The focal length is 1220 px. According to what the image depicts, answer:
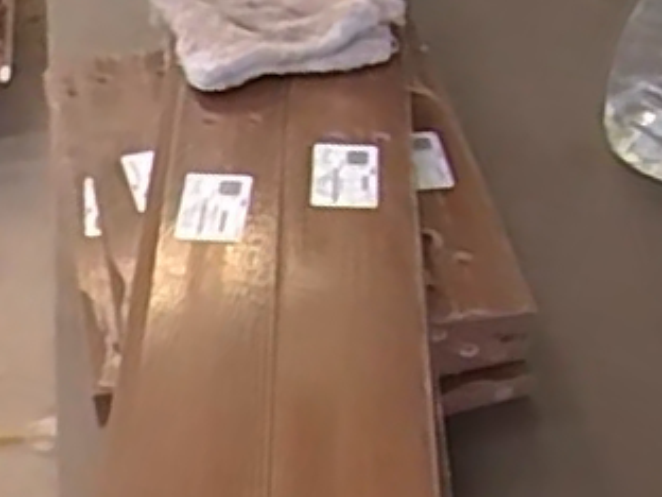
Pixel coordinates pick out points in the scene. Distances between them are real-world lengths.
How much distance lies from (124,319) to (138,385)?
4.9 centimetres

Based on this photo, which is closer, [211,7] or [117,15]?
[211,7]

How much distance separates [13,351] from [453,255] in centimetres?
98.2

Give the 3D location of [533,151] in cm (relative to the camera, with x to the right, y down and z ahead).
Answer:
(17.8, -8.4, 107.0)

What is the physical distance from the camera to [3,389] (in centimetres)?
157.3

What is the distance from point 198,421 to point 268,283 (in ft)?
0.322

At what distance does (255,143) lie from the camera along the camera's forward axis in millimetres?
780

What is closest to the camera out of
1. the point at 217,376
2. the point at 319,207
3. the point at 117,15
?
the point at 217,376

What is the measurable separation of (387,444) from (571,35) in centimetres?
63.6

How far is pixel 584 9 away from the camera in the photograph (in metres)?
1.141

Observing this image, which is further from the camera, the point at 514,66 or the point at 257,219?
the point at 514,66

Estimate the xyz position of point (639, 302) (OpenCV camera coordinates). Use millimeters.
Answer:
(225, 39, 879)

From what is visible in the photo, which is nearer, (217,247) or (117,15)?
(217,247)

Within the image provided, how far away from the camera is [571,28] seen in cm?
113.7

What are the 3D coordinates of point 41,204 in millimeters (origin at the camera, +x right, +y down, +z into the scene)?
(-423, -63, 1817)

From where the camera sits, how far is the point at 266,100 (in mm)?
809

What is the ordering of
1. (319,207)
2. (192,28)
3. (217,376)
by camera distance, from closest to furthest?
(217,376) < (319,207) < (192,28)

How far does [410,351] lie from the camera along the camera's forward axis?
660mm

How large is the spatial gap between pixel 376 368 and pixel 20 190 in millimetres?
1304

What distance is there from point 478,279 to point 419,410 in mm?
149

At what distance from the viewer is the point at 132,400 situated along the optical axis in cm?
69.8

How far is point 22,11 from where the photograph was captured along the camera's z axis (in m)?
2.081

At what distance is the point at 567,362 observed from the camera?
0.800 metres
